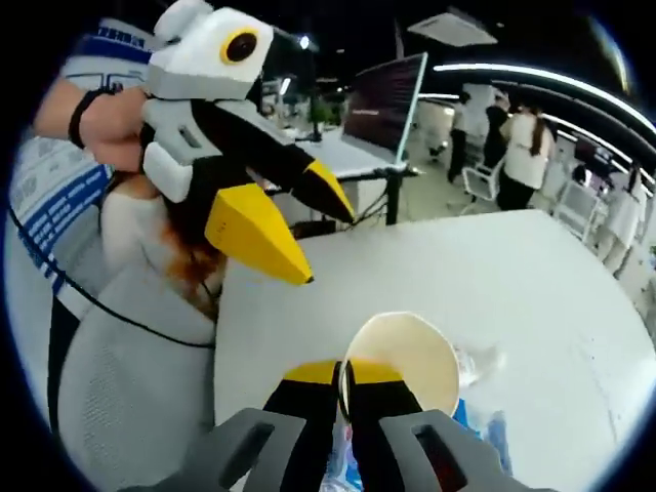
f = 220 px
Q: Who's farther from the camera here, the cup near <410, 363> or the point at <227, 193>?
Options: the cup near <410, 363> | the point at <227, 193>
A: the cup near <410, 363>
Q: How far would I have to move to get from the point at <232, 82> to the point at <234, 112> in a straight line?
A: 2.2 cm
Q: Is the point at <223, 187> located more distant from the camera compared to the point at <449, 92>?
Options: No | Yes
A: No
